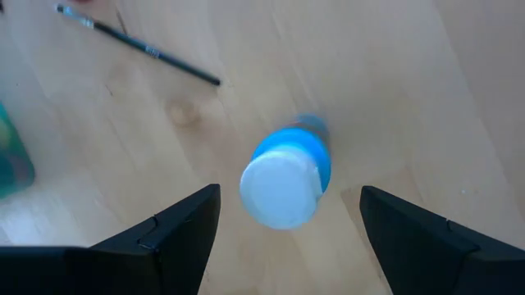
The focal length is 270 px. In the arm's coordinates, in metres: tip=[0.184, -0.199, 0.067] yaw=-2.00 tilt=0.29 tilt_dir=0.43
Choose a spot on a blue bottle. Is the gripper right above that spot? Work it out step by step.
Blue bottle: pixel (287, 175)
Going straight down, the gripper lands at: (289, 196)
Error right in the image ~ 0.002 m
Error up in the image ~ 0.014 m
Image right, in the arm's axes = (cos(yaw), sin(yaw)) = (cos(-2.00), sin(-2.00)) = (-0.416, -0.909)
Image up, in the arm's axes = (-sin(yaw), cos(yaw)) = (0.909, -0.416)
Move = error right * image right + error up * image up = 0.002 * (-0.416, -0.909) + 0.014 * (0.909, -0.416) = (0.012, -0.008) m
Target = tip + move = (0.184, -0.199) + (0.012, -0.008) = (0.196, -0.207) m
Distance to move = sqrt(0.012**2 + (-0.008)**2) = 0.014 m
Lined up (within 0.02 m)? 0.014 < 0.02, so yes
